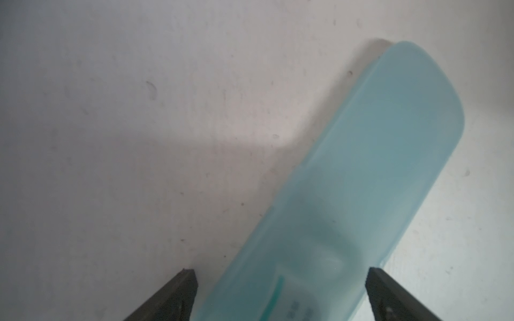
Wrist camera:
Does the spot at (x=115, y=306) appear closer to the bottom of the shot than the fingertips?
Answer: yes
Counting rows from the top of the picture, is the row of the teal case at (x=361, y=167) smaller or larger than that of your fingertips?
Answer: smaller
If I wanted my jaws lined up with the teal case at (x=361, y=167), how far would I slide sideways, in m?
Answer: 0.059 m right
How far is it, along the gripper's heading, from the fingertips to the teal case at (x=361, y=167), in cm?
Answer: 4.6 cm
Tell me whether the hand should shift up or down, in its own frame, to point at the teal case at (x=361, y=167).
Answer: up
